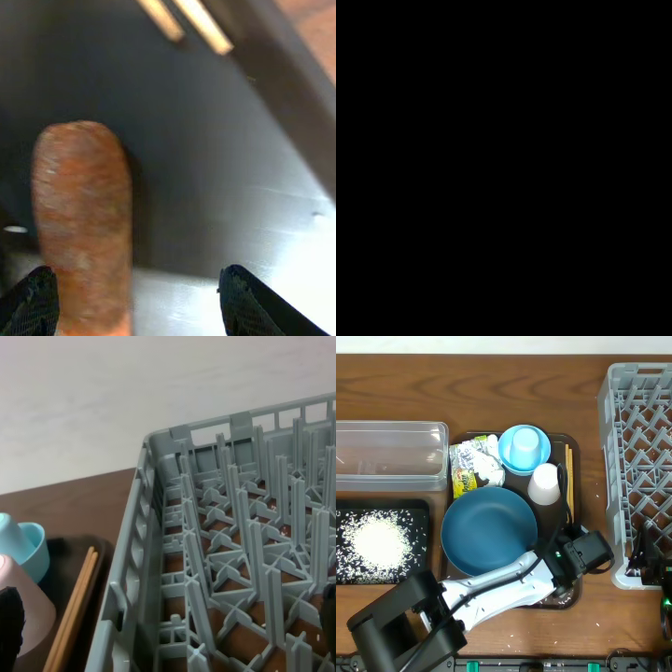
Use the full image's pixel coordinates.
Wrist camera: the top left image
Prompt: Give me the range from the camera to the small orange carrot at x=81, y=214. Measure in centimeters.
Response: 9.1 centimeters.

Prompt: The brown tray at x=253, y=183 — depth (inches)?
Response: 4.4 inches.

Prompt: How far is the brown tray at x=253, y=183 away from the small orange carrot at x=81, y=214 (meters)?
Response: 0.053 meters.

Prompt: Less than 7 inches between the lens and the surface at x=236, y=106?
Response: Yep.

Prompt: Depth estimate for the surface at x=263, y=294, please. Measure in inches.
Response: 3.0 inches.

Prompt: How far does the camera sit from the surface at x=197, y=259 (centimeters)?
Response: 11.8 centimeters.

